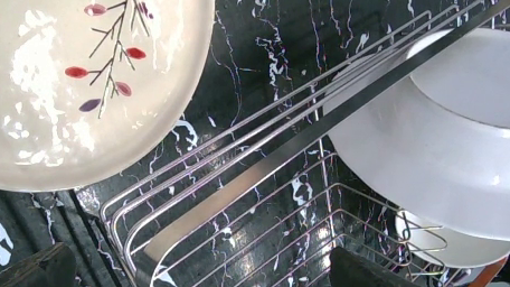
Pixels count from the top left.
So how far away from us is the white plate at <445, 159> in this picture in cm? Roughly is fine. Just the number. 28
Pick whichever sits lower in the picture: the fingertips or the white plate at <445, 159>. the fingertips
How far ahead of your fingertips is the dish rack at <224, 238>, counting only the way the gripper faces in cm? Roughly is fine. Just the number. 13
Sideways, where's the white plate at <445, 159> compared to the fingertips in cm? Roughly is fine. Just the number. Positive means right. 15
